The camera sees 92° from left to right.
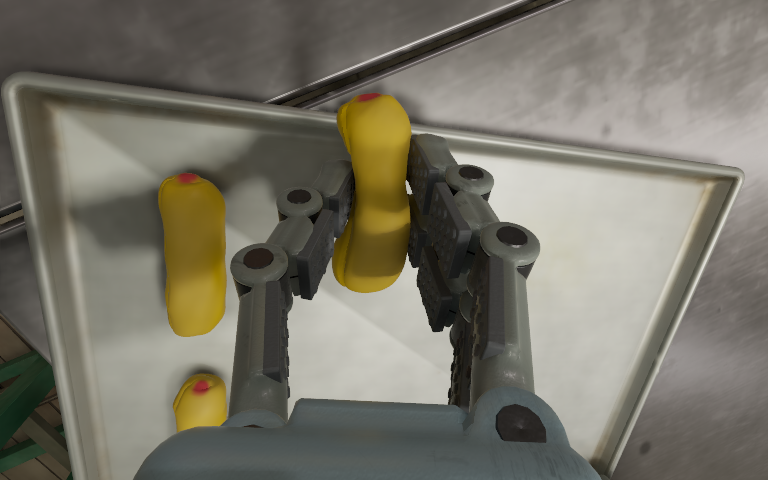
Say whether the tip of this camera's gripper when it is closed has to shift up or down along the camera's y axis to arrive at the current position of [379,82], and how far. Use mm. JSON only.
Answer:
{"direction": "up", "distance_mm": 63}

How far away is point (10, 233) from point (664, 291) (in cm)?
40.8

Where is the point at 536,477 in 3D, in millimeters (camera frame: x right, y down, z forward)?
(21, 32, 50)

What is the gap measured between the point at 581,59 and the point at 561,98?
0.02 meters

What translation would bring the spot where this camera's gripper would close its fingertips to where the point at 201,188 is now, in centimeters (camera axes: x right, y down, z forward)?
(-8.2, -0.6, 2.5)

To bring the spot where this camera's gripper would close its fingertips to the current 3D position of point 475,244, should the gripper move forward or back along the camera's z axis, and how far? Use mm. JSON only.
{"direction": "back", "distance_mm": 44}

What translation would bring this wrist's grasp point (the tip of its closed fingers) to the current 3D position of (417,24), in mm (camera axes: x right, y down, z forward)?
(18, -89, 41)

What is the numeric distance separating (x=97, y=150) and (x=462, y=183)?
169 millimetres

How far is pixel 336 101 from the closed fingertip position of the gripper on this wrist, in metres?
0.07

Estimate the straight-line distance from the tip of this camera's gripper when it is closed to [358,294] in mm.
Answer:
99

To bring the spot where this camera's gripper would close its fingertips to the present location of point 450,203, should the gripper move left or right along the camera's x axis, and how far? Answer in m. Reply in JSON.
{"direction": "right", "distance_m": 0.020}

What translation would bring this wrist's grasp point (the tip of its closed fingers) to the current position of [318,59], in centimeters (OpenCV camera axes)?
(-3.1, -7.0, 3.7)

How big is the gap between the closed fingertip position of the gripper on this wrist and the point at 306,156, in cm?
6.8

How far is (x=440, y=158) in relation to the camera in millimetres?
122

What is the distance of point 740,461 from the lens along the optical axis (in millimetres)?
404

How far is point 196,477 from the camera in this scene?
0.05 metres

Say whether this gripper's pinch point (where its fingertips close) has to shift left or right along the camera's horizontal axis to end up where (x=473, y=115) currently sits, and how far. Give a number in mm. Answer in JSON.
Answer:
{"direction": "right", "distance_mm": 51}

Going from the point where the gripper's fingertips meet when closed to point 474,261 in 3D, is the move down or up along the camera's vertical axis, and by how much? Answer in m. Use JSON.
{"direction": "down", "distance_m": 0.024}

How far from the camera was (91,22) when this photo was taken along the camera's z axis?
15.9cm

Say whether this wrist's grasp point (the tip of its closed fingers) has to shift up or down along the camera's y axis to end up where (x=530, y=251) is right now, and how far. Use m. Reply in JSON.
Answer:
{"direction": "down", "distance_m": 0.021}
